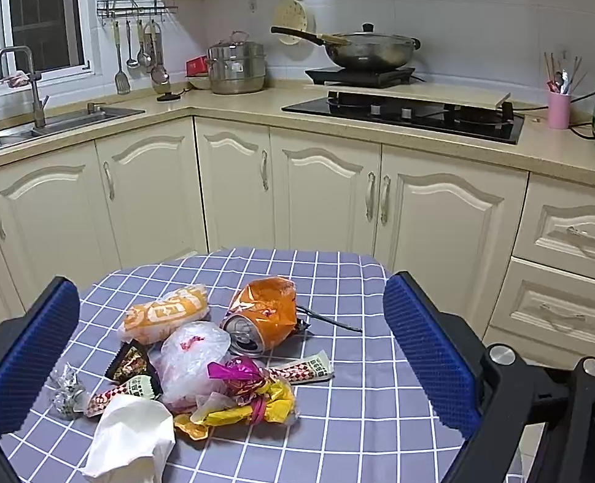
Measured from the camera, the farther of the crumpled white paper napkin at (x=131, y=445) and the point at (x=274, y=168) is the point at (x=274, y=168).
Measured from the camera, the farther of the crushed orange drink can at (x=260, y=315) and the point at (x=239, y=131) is the point at (x=239, y=131).
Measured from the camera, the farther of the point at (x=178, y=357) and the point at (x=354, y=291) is the point at (x=354, y=291).
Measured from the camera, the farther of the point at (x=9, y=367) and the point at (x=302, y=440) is the point at (x=302, y=440).
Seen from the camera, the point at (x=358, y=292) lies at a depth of 50 cm.
